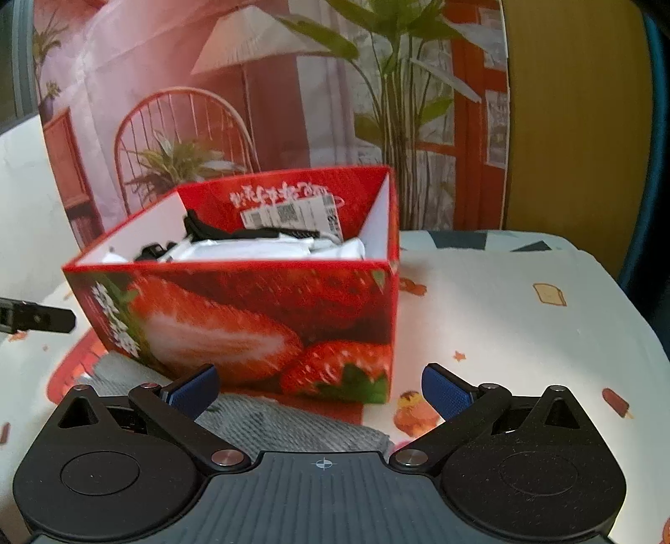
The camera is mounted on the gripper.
Work out how far point (95,373) is from point (521,363). In cm, please. Digits only.
42.0
Give the depth of point (482,264) relative to the camera. In cm, please. Digits only.
38.9
Point (286,400) — depth (cm)? Digits only.
25.0
